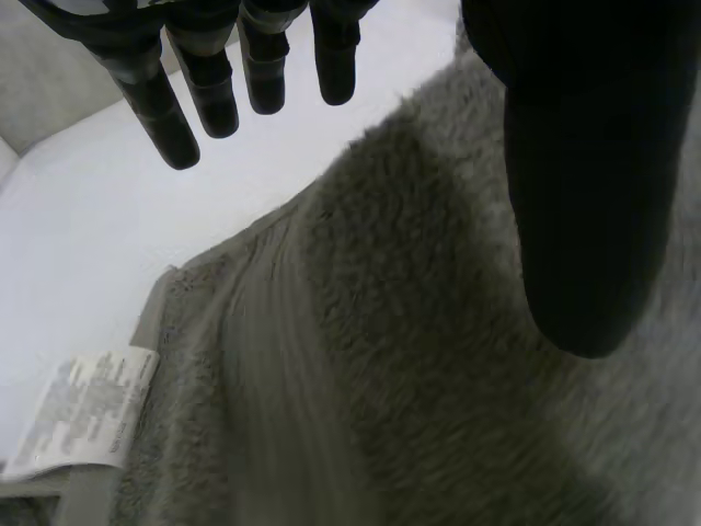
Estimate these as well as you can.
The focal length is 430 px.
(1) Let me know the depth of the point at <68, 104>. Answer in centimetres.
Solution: 62.6 centimetres or so.
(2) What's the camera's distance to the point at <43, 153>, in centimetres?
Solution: About 58.1 centimetres.
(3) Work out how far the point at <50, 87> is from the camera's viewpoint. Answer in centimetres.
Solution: 60.7 centimetres, roughly.
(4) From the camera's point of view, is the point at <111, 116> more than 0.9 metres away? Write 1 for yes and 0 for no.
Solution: 0
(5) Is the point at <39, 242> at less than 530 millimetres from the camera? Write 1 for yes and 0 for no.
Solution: 1
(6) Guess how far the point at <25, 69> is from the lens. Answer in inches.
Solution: Roughly 23.1 inches from the viewpoint.
